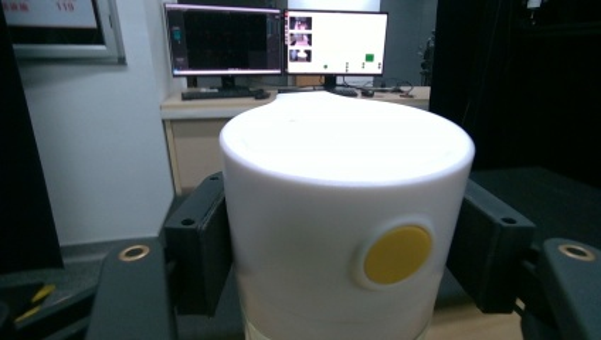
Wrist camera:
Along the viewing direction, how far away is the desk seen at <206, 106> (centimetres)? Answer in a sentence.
The desk seen at <206, 106> appears at a camera distance of 140 cm.
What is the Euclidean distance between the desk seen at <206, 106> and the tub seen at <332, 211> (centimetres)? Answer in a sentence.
Measured in 3D, the distance from the desk seen at <206, 106> to the tub seen at <332, 211> is 144 cm.
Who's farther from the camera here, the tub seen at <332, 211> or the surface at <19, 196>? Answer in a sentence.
Given the tub seen at <332, 211> and the surface at <19, 196>, the farther one from the lens is the surface at <19, 196>.
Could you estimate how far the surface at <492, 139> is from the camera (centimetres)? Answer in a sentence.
The surface at <492, 139> has a depth from the camera of 134 cm.
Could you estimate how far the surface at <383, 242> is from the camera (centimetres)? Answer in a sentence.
The surface at <383, 242> is at a depth of 6 cm.
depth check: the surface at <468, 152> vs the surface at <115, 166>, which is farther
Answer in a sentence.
From the camera's viewpoint, the farther of the surface at <468, 152> and the surface at <115, 166> is the surface at <115, 166>.
